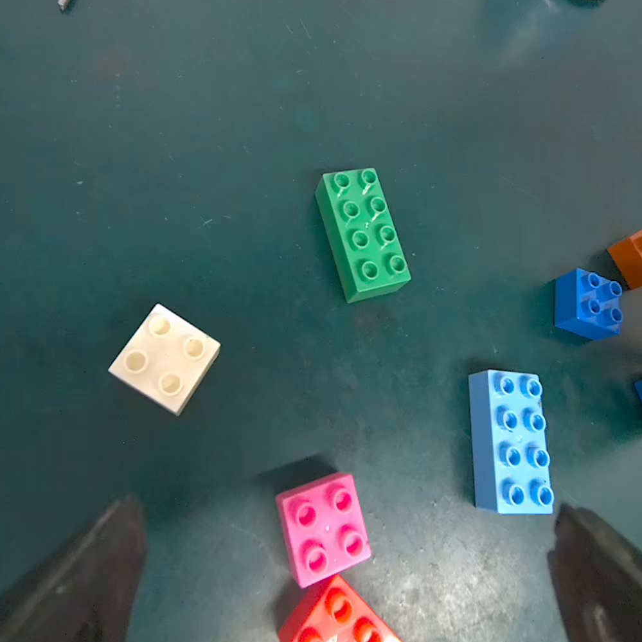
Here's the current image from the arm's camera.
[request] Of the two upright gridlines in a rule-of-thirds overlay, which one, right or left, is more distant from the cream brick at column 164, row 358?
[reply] Right.
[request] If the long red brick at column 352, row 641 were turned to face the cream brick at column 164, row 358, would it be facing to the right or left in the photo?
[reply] Left.
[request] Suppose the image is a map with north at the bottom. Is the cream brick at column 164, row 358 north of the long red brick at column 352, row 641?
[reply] No.
